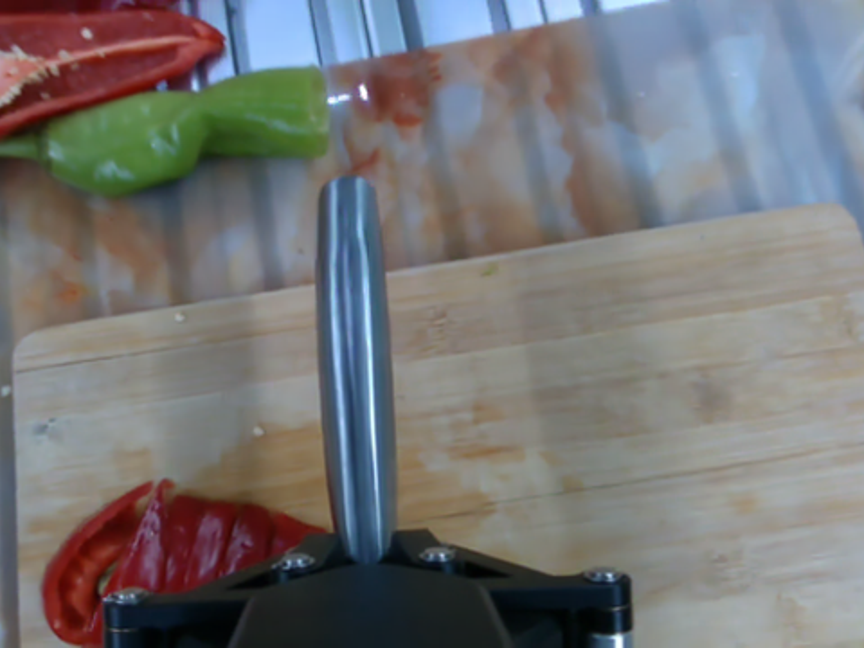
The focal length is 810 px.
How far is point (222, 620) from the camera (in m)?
0.122
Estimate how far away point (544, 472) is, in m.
0.302
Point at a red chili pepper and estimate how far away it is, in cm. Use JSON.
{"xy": [53, 63], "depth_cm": 34.9}
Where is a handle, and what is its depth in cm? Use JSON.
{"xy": [357, 402], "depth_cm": 15.6}
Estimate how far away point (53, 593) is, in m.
0.294
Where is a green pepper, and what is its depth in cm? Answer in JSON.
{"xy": [121, 146], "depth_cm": 34.2}
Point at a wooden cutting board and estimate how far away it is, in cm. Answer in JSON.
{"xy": [648, 380], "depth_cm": 30.6}
